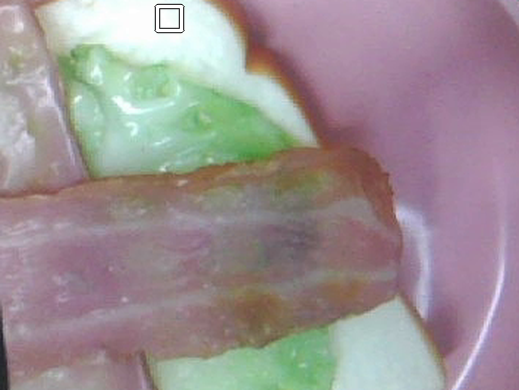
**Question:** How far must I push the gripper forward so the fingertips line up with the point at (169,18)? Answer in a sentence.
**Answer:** The axial distance from the jaws to the point at (169,18) is 64 mm.

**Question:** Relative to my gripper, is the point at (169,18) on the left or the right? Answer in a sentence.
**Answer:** In the photo, the point at (169,18) is found to the left of the gripper.

